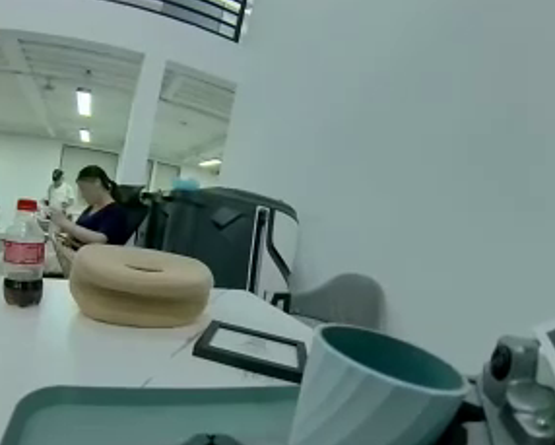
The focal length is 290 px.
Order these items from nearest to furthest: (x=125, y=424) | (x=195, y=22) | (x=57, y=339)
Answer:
1. (x=125, y=424)
2. (x=57, y=339)
3. (x=195, y=22)

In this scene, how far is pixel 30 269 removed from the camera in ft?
1.02

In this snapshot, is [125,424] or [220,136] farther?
[220,136]

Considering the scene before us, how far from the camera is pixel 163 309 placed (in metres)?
0.38

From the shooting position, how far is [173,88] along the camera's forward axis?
3.33 meters

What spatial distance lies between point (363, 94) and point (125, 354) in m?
1.80

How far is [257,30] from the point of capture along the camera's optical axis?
286.0cm

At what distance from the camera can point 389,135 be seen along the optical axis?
152.9cm

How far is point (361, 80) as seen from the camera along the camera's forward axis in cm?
172.6

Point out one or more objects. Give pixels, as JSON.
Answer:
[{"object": "cup", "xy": [379, 393]}]

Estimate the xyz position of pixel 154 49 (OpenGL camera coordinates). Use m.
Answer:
(-1.070, 1.701, -2.543)

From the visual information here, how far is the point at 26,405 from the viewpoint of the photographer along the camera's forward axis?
0.14 metres

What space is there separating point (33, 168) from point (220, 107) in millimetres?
3533

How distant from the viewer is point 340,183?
171.2 cm

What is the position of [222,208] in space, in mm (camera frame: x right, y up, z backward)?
(-249, 66, -1340)

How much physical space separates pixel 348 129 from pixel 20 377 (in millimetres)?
1822

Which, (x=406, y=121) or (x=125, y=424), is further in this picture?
(x=406, y=121)

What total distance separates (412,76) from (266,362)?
1623 millimetres
